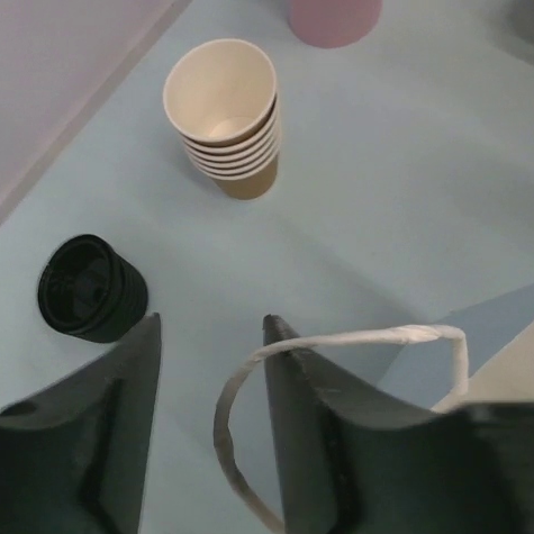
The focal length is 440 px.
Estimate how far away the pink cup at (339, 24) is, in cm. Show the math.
Real size: about 9.1 cm
Edge pixels: (290, 24), (374, 24)
Size in pixels = 374 - 290 = 84 px
Depth = focal length * real size / size in pixels = 440 * 9.1 / 84 = 47.7 cm
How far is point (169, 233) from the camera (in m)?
0.484
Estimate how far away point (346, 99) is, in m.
0.474
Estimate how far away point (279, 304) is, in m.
0.440
